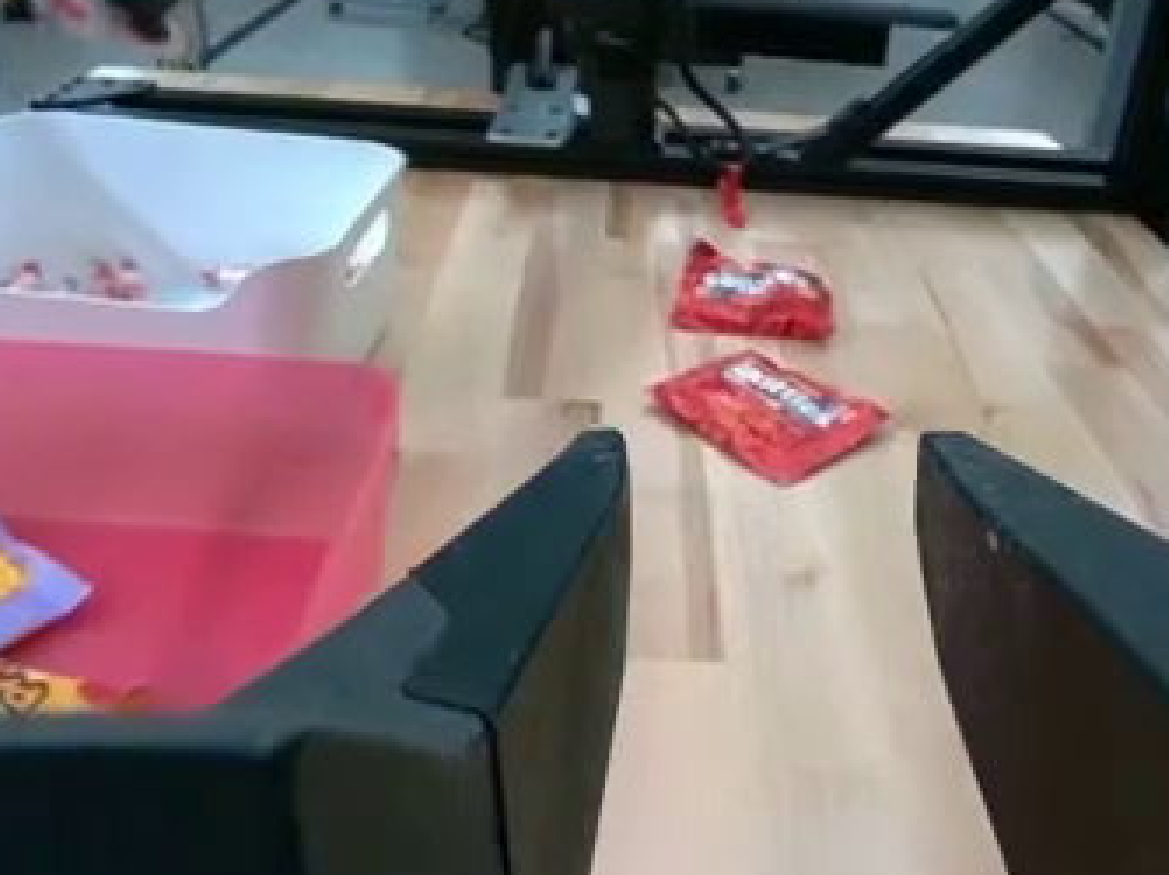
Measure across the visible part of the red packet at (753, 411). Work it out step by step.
Physical size ~ 8.2 cm
Endpoints: (676, 379), (843, 450)
Apparent size = sqrt((843 - 676)**2 + (450 - 379)**2) = 181 px
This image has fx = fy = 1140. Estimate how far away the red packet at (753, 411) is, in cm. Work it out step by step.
Depth = focal length * physical size / apparent size = 1140 * 8.2 / 181 = 51.6 cm
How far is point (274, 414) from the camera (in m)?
0.384
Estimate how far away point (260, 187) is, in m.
0.548
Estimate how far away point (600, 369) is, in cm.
52.8
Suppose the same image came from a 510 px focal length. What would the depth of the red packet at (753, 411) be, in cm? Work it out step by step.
Depth = focal length * physical size / apparent size = 510 * 8.2 / 181 = 23.1 cm
